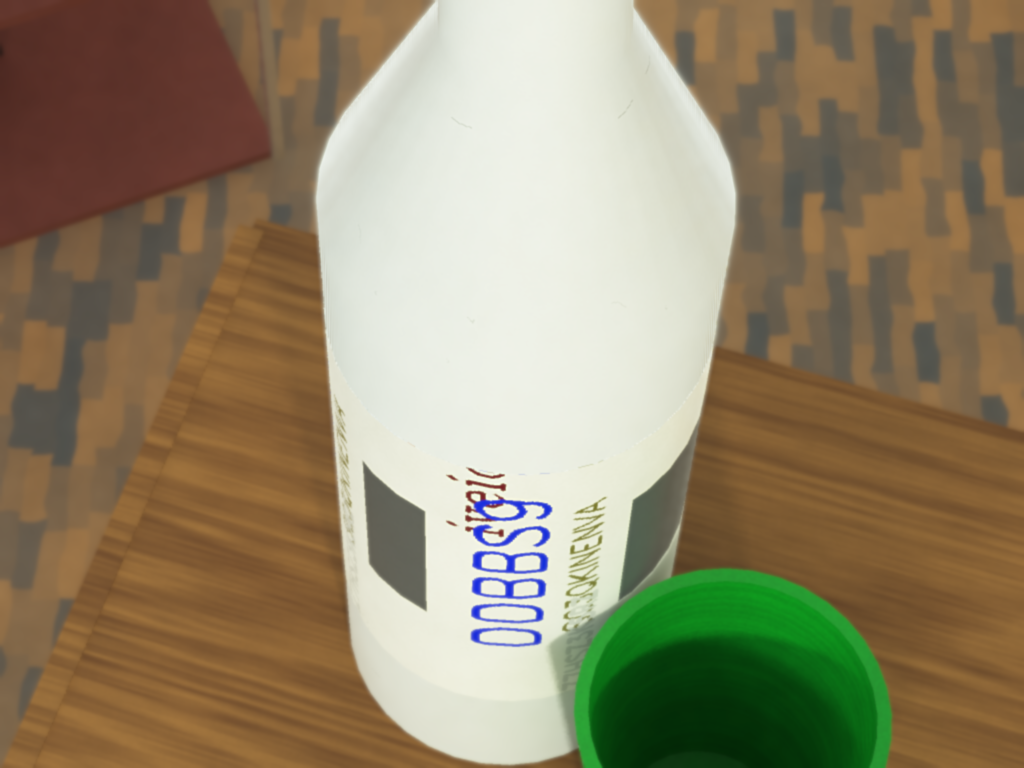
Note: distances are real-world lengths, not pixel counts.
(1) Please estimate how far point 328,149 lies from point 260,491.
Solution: 19.3 cm.
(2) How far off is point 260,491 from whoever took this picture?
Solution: 63.2 cm.
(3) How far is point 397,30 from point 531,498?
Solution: 166.2 cm.
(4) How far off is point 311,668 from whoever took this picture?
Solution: 60.9 cm.
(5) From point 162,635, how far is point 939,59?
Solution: 158.9 cm.
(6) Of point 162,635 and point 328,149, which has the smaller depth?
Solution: Point 328,149.
